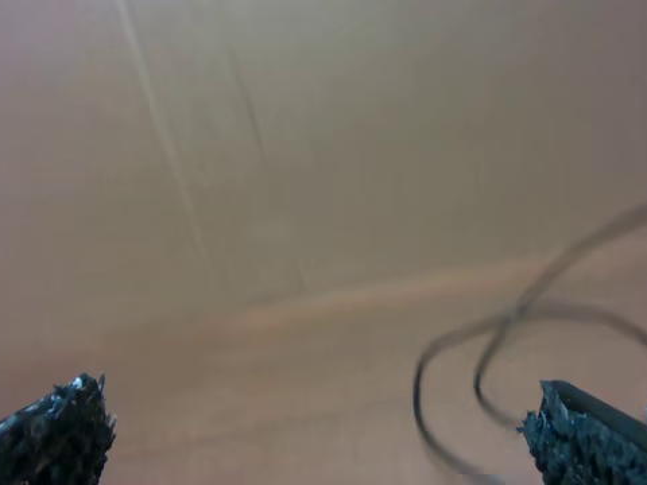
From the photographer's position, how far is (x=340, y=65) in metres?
0.565

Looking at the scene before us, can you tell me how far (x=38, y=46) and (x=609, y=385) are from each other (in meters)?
0.801

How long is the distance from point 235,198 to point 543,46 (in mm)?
451

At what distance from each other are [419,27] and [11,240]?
728mm

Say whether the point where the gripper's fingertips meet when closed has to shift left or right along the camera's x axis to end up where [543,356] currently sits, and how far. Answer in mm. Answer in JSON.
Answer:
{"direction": "right", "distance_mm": 203}

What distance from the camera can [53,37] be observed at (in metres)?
0.615

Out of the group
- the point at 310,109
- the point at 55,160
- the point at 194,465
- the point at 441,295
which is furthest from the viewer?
the point at 55,160

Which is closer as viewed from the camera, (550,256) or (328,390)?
(328,390)

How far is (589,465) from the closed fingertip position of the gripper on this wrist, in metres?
0.051

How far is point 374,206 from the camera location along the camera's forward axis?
61.9cm

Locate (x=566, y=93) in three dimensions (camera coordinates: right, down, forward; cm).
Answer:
(30.1, -18.4, 53.1)

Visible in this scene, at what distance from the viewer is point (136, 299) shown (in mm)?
738

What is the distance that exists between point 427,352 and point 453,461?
14.1 cm

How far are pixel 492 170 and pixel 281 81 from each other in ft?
1.004

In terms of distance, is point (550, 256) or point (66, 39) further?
point (66, 39)

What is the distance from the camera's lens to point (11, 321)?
0.800 meters

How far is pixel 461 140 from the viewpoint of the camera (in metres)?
0.570

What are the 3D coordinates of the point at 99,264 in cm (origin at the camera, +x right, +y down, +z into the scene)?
(-37.2, 3.7, 72.8)

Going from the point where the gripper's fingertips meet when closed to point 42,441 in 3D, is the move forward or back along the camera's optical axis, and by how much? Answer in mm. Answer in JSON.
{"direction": "back", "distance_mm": 22}

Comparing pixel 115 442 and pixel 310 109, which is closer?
pixel 115 442

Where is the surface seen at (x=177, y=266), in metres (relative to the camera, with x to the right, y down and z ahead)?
(-0.234, 0.038, 0.704)

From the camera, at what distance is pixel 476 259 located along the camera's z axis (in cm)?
61.6

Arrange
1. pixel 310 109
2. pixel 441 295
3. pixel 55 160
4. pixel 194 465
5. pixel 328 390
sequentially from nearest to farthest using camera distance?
pixel 194 465, pixel 328 390, pixel 441 295, pixel 310 109, pixel 55 160

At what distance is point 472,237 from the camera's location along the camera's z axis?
610 mm

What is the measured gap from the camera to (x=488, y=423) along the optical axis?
347mm

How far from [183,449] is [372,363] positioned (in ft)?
0.667

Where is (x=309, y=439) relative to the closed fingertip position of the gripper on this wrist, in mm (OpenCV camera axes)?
(-13, 140, 291)
